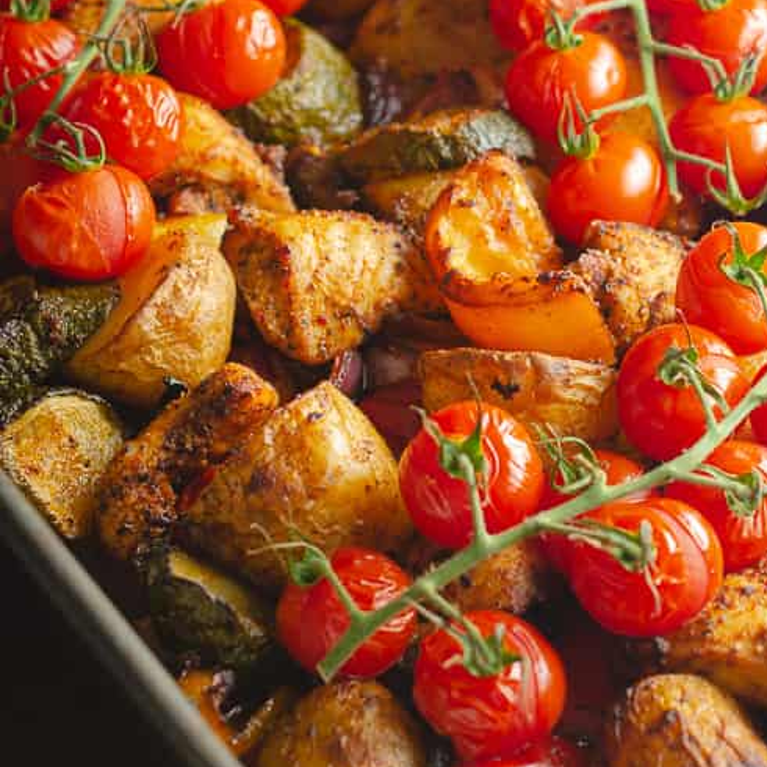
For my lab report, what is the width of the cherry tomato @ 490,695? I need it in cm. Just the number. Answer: 2.7
